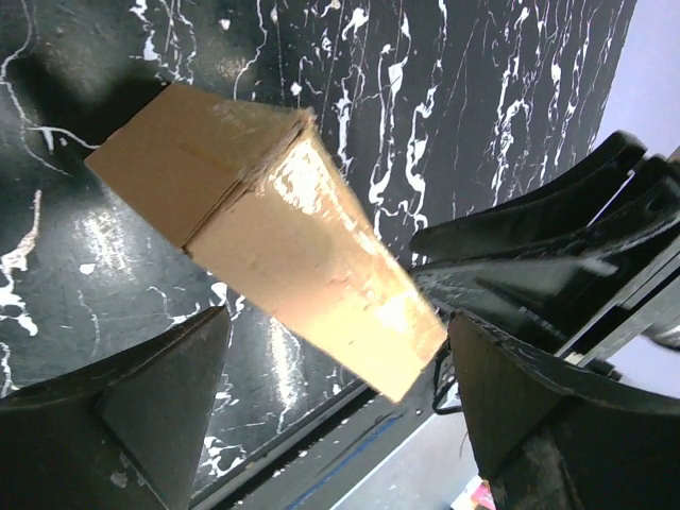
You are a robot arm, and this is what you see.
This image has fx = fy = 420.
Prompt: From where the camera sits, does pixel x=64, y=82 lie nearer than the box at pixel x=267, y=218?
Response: No

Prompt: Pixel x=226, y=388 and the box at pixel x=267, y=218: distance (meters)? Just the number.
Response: 0.183

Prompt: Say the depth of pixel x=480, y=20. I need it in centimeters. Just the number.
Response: 30.5

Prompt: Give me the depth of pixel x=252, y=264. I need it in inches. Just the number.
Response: 5.2

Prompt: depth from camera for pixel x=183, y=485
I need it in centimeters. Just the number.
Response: 10.7

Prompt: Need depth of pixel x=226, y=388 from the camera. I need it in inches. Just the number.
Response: 10.7

